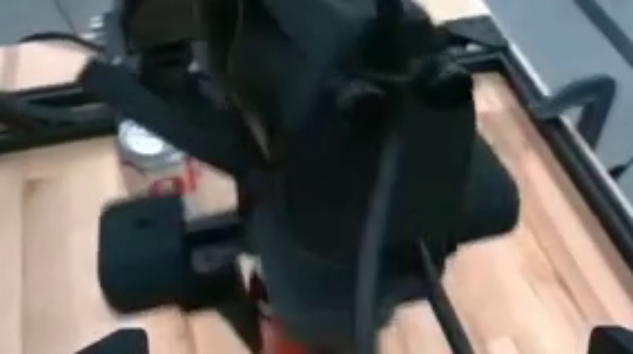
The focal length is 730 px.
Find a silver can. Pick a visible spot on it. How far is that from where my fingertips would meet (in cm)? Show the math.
Where the fingertips would meet: pixel (378, 353), depth: about 10.9 cm
Silver can: pixel (159, 168), depth: about 57.0 cm
Forward = object depth - fingertip depth = 57.0 - 10.9 = 46.1 cm
Right of the fingertips: about -12.8 cm
Down from the fingertips: about -6.7 cm
Distance = sqrt(forward^2 + right^2 + down^2) = sqrt(46.1^2 + (-12.8)^2 + (-6.7)^2) = 48.3 cm
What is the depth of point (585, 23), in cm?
239.8
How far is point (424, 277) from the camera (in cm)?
25.3
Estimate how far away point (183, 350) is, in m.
0.590
